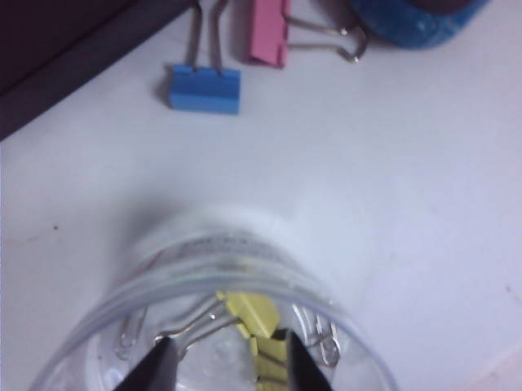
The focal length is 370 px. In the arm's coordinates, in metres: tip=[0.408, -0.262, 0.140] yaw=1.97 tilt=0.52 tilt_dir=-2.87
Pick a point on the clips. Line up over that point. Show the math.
Clips: pixel (254, 314)
Going straight down, the gripper lands at: (234, 293)
Error right in the picture ≈ 0.008 m
Error up in the picture ≈ -0.008 m
Picture right, in the arm's axes = (cos(yaw), sin(yaw)) = (cos(1.97), sin(1.97)) = (-0.389, 0.921)
Picture up, in the arm's axes = (-sin(yaw), cos(yaw)) = (-0.921, -0.389)
Move = error right · picture right + error up · picture up = 0.008 · (-0.389, 0.921) + (-0.008) · (-0.921, -0.389) = (0.004, 0.010) m
New position = tip + move = (0.408, -0.262) + (0.004, 0.010) = (0.412, -0.252) m
Distance to move = √(0.004² + 0.010²) = 0.011 m
Lined up already (within 0.02 m)? 0.011 < 0.02, so yes
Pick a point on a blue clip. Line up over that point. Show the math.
Blue clip: pixel (205, 89)
Going straight down, the gripper lands at: (234, 293)
Error right in the picture ≈ -0.013 m
Error up in the picture ≈ 0.078 m
Picture right, in the arm's axes = (cos(yaw), sin(yaw)) = (cos(1.97), sin(1.97)) = (-0.389, 0.921)
Picture up, in the arm's axes = (-sin(yaw), cos(yaw)) = (-0.921, -0.389)
Move = error right · picture right + error up · picture up = -0.013 · (-0.389, 0.921) + 0.078 · (-0.921, -0.389) = (-0.067, -0.042) m
New position = tip + move = (0.408, -0.262) + (-0.067, -0.042) = (0.341, -0.304) m
Distance to move = √((-0.067)² + (-0.042)²) = 0.079 m
Lined up already (within 0.02 m)? 0.079 ≥ 0.02, so no
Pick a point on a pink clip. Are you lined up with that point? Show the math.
Pink clip: pixel (270, 32)
Going straight down, the gripper lands at: (234, 293)
Error right in the picture ≈ 0.011 m
Error up in the picture ≈ 0.101 m
Picture right, in the arm's axes = (cos(yaw), sin(yaw)) = (cos(1.97), sin(1.97)) = (-0.389, 0.921)
Picture up, in the arm's axes = (-sin(yaw), cos(yaw)) = (-0.921, -0.389)
Move = error right · picture right + error up · picture up = 0.011 · (-0.389, 0.921) + 0.101 · (-0.921, -0.389) = (-0.097, -0.029) m
New position = tip + move = (0.408, -0.262) + (-0.097, -0.029) = (0.311, -0.291) m
Distance to move = √((-0.097)² + (-0.029)²) = 0.101 m
Lined up (within 0.02 m)? 0.101 ≥ 0.02, so no
